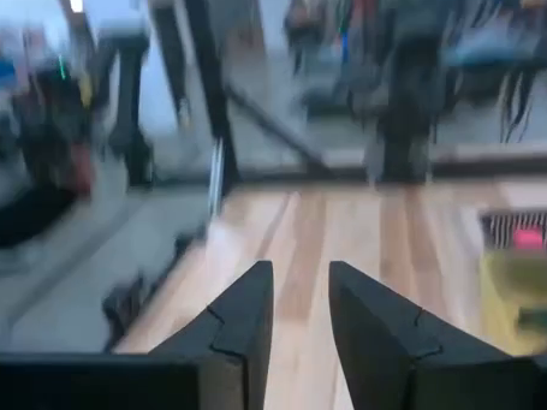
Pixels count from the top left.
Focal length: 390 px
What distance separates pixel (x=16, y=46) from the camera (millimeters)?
2991 millimeters
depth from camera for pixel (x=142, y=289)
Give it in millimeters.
559 millimeters
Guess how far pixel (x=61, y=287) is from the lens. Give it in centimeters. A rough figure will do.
200 centimeters
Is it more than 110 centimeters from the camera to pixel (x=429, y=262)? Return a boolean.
false
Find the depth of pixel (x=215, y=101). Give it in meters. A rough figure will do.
0.82 meters
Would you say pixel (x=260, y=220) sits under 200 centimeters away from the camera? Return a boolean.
true
